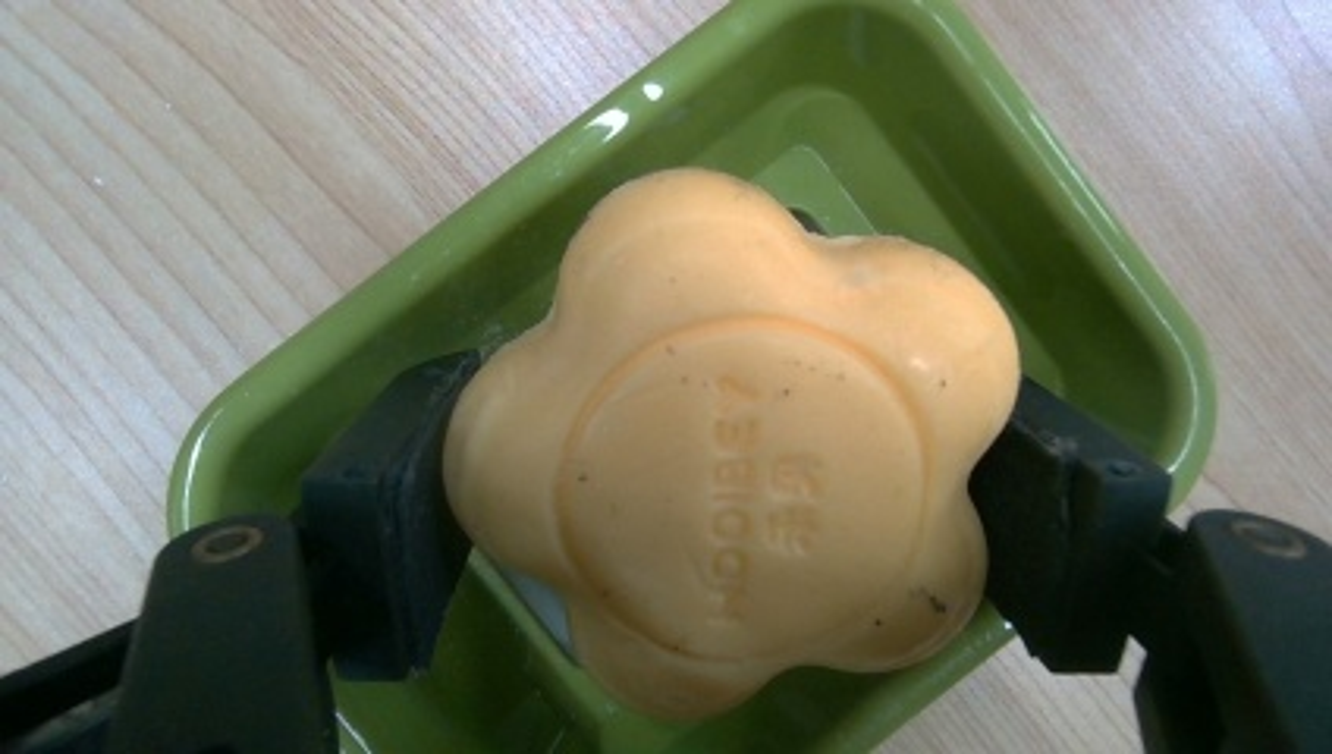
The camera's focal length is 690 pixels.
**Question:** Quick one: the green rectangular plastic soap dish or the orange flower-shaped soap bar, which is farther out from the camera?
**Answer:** the green rectangular plastic soap dish

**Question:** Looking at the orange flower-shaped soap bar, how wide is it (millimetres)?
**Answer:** 58 millimetres

